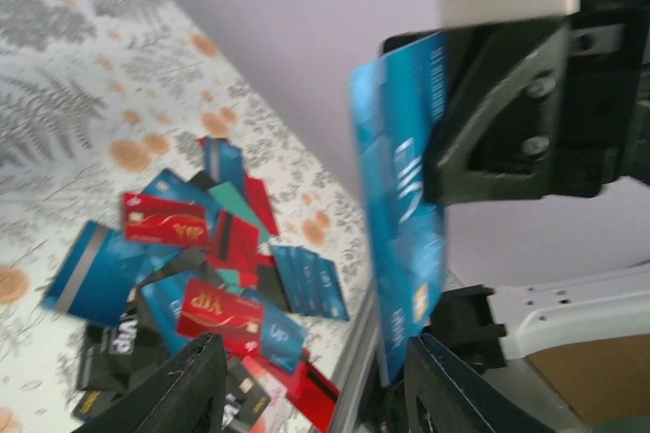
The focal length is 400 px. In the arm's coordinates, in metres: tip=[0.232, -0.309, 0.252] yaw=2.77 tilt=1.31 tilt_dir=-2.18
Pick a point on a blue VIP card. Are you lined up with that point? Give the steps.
Blue VIP card: at (102, 266)
Going straight down, the gripper lands: below the image
Offset right in the image ≈ -0.027 m
Offset up in the image ≈ 0.152 m
Image right, in the arm's axes = (cos(yaw), sin(yaw)) = (cos(2.77), sin(2.77)) = (-0.932, 0.363)
Image up, in the arm's axes = (-sin(yaw), cos(yaw)) = (-0.363, -0.932)
Move = offset right × image right + offset up × image up = -0.027 × (-0.932, 0.363) + 0.152 × (-0.363, -0.932) = (-0.030, -0.151) m
Goal = tip + move = (0.232, -0.309) + (-0.030, -0.151) = (0.202, -0.460) m
Distance to move = √((-0.030)² + (-0.151)²) = 0.154 m
Lined up (within 0.02 m)? 0.154 ≥ 0.02, so no
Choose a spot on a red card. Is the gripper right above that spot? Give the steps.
Red card: at (167, 222)
Going straight down, the gripper lands: below the image
Offset right in the image ≈ 0.010 m
Offset up in the image ≈ 0.220 m
Image right, in the arm's axes = (cos(yaw), sin(yaw)) = (cos(2.77), sin(2.77)) = (-0.932, 0.363)
Image up, in the arm's axes = (-sin(yaw), cos(yaw)) = (-0.363, -0.932)
Move = offset right × image right + offset up × image up = 0.010 × (-0.932, 0.363) + 0.220 × (-0.363, -0.932) = (-0.089, -0.201) m
Goal = tip + move = (0.232, -0.309) + (-0.089, -0.201) = (0.143, -0.510) m
Distance to move = √((-0.089)² + (-0.201)²) = 0.220 m
Lined up (within 0.02 m)? 0.220 ≥ 0.02, so no
